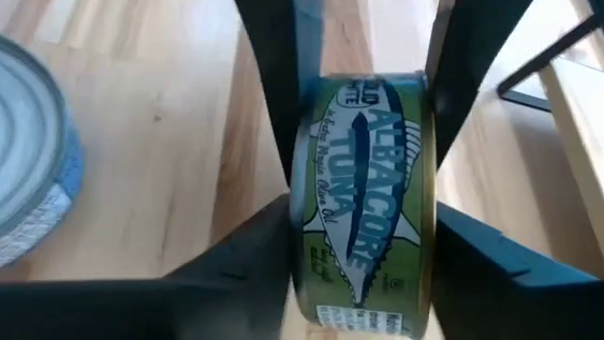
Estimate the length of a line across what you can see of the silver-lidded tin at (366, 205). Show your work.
Actual size ≈ 3.3 cm
Edges: (291, 205), (433, 205)
Size in the image = 433 - 291 = 142 px
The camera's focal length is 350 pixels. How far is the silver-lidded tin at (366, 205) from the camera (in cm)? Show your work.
Depth = focal length × actual size / size in the image = 350 × 3.3 / 142 = 8.1 cm
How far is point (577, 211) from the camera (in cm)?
24.8
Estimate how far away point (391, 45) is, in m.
0.248
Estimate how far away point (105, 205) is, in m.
0.137
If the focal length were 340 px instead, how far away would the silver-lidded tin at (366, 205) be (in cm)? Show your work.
Depth = focal length × actual size / size in the image = 340 × 3.3 / 142 = 7.9 cm
